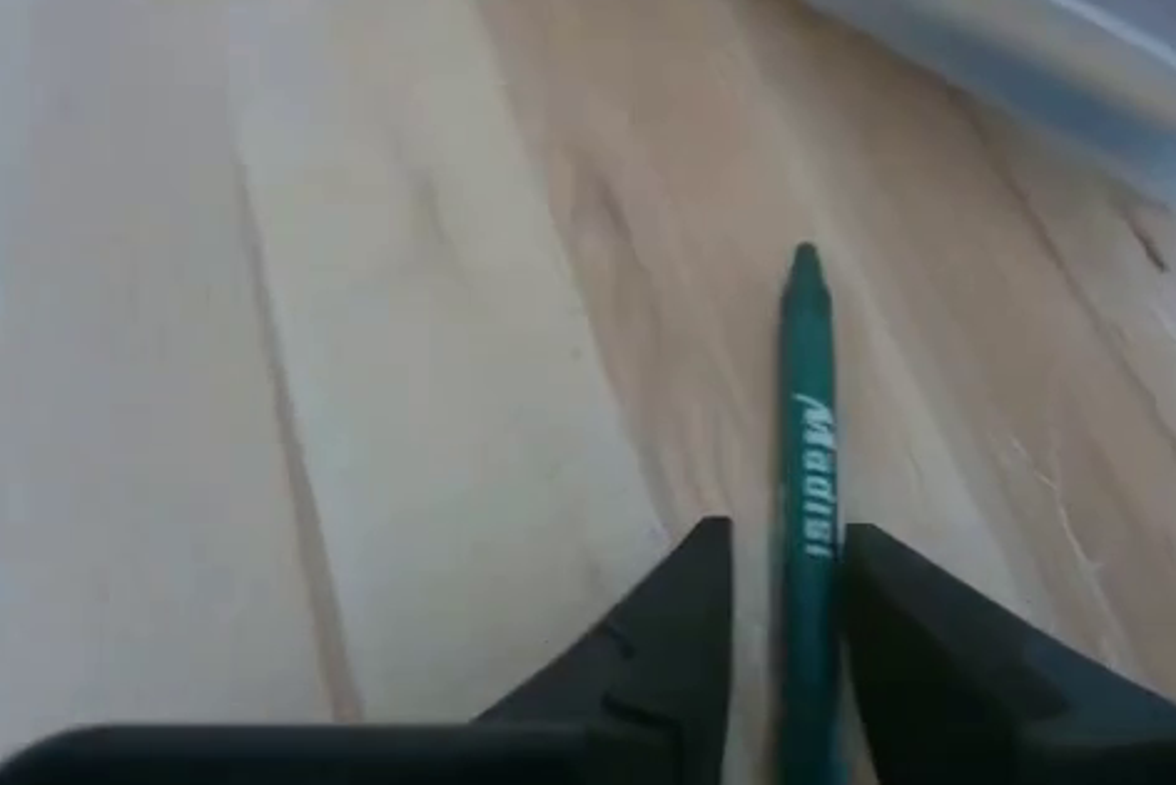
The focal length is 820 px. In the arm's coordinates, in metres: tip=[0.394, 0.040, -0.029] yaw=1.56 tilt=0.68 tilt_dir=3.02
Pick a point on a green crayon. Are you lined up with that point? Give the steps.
Green crayon: pixel (801, 474)
Going straight down, the gripper lands at: (788, 558)
Gap right in the picture ≈ -0.002 m
Gap up in the picture ≈ 0.007 m
Picture right, in the arm's axes = (cos(yaw), sin(yaw)) = (cos(1.56), sin(1.56)) = (0.011, 1.000)
Picture up, in the arm's axes = (-sin(yaw), cos(yaw)) = (-1.000, 0.011)
Move = gap right * picture right + gap up * picture up = -0.002 * (0.011, 1.000) + 0.007 * (-1.000, 0.011) = (-0.007, -0.002) m
New position = tip + move = (0.394, 0.040) + (-0.007, -0.002) = (0.387, 0.038) m
Length of the move = sqrt((-0.007)^2 + (-0.002)^2) = 0.007 m
Lined up (within 0.02 m)? 0.007 < 0.02, so yes
